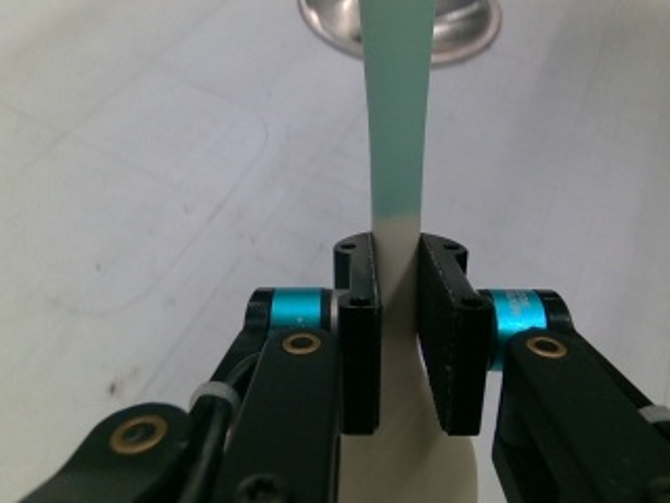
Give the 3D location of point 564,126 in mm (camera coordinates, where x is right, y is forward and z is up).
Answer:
(141, 274, 77)

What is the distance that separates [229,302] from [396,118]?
14.4cm

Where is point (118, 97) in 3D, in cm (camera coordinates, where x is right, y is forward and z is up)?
(-12.6, 26.9, 9.0)

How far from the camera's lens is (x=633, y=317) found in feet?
0.689

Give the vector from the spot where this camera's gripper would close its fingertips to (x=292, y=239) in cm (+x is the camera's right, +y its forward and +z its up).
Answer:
(-3.5, 11.1, 1.3)

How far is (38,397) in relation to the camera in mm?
182

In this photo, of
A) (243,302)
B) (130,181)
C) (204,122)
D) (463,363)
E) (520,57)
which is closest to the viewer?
(463,363)

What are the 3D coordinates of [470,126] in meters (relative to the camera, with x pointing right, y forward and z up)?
(0.081, 0.270, 0.075)

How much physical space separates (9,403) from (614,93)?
1.217ft

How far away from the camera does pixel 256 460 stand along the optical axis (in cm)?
4.9

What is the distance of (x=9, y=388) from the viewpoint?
0.183 m

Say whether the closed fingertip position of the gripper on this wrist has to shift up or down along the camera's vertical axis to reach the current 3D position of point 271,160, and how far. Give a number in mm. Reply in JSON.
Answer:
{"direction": "up", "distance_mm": 57}

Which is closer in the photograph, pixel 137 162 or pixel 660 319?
pixel 660 319

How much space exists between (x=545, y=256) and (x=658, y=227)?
0.237 ft

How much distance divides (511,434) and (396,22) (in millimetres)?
71

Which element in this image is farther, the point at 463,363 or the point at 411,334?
the point at 411,334

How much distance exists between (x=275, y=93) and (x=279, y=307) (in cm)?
22.4

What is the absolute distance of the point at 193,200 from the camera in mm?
234

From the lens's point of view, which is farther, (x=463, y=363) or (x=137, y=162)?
(x=137, y=162)

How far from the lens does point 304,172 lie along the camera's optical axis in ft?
0.807

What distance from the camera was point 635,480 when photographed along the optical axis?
0.045 metres

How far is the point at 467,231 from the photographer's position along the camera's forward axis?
0.756ft

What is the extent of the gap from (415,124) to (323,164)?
0.169 m

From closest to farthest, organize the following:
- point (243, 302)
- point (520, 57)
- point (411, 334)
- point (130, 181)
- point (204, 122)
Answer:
point (411, 334) < point (243, 302) < point (130, 181) < point (204, 122) < point (520, 57)

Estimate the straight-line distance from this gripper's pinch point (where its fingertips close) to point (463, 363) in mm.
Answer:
39

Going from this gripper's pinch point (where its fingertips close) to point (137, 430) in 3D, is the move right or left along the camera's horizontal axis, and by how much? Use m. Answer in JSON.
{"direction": "left", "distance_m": 0.038}

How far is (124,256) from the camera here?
21.5 centimetres
